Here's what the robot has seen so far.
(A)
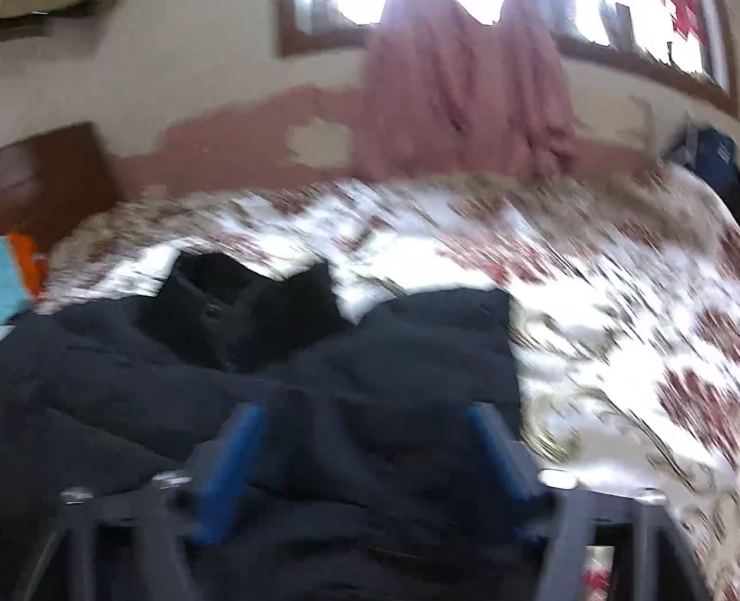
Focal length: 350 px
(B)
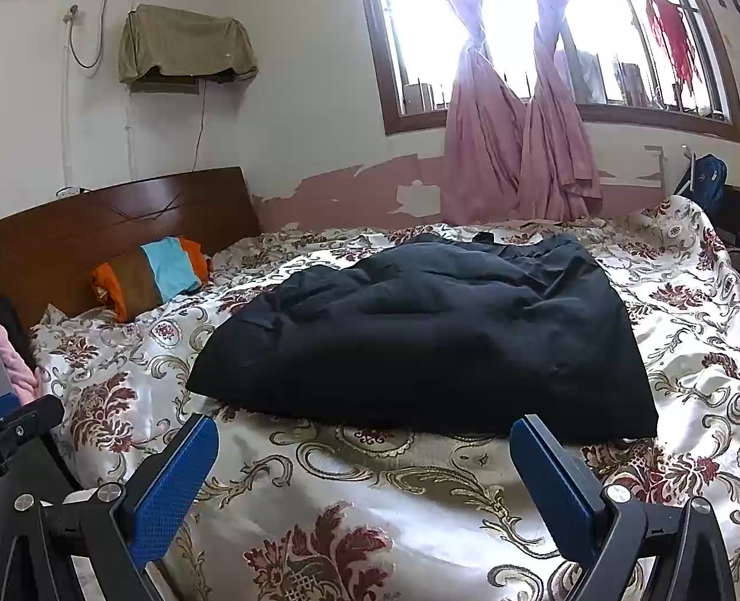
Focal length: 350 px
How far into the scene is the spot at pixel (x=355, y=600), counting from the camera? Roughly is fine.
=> 18 cm.
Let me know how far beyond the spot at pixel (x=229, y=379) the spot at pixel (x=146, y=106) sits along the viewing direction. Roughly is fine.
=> 90 cm.
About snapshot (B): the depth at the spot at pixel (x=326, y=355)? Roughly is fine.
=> 35 cm.
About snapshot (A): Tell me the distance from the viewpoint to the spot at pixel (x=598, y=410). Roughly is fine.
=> 19 cm.
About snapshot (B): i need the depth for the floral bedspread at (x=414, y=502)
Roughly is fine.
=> 24 cm.
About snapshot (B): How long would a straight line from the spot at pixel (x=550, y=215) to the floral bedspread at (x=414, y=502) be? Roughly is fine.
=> 135 cm.
